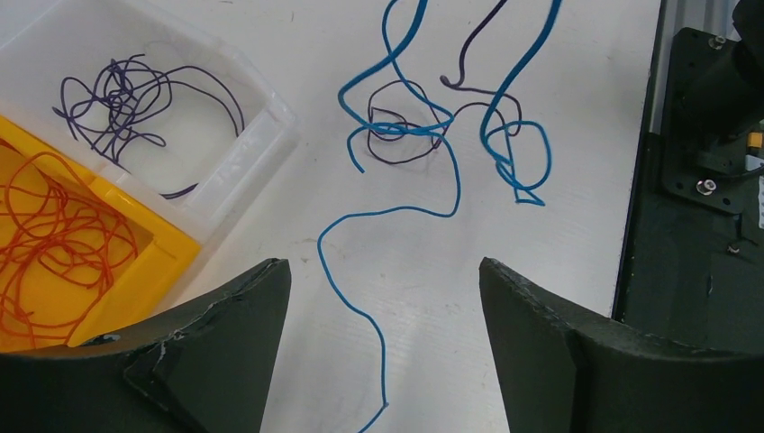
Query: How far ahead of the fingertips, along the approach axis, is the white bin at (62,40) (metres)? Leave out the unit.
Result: 0.197
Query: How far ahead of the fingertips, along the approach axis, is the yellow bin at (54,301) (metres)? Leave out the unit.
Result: 0.051
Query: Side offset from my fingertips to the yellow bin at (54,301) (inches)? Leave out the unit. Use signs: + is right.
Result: -9.3
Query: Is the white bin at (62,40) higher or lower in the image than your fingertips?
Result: higher
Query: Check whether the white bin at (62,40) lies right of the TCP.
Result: nope
